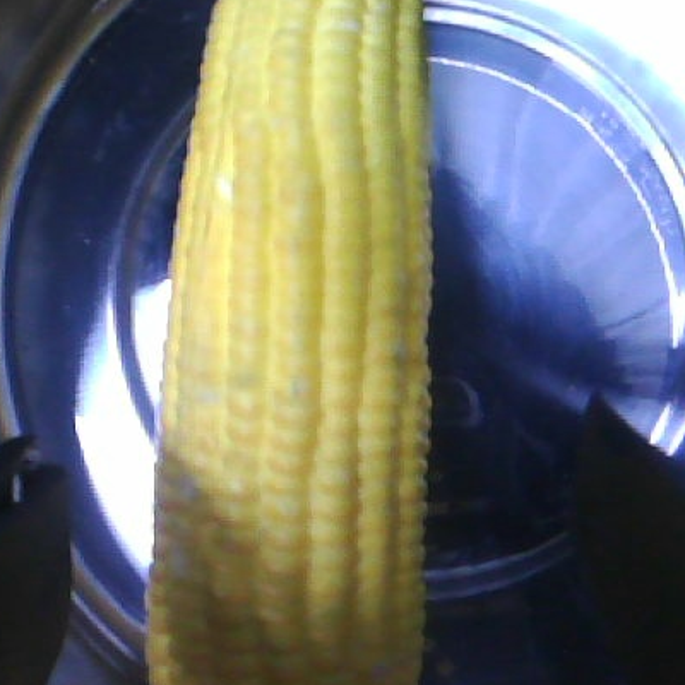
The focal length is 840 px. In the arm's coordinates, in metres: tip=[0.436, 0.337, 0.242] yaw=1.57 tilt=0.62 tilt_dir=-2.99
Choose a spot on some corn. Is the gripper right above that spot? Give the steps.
Corn: pixel (290, 589)
Where the gripper would land: (319, 494)
Offset right in the picture ≈ -0.005 m
Offset up in the picture ≈ -0.013 m
Picture right, in the arm's axes = (cos(yaw), sin(yaw)) = (cos(1.57), sin(1.57)) = (0.001, 1.000)
Picture up, in the arm's axes = (-sin(yaw), cos(yaw)) = (-1.000, 0.001)
Move = offset right × picture right + offset up × picture up = -0.005 × (0.001, 1.000) + (-0.013) × (-1.000, 0.001) = (0.013, -0.005) m
New position = tip + move = (0.436, 0.337) + (0.013, -0.005) = (0.449, 0.332) m
Length of the move = √(0.013² + (-0.005)²) = 0.014 m
Lined up (within 0.02 m)? 0.014 < 0.02, so yes
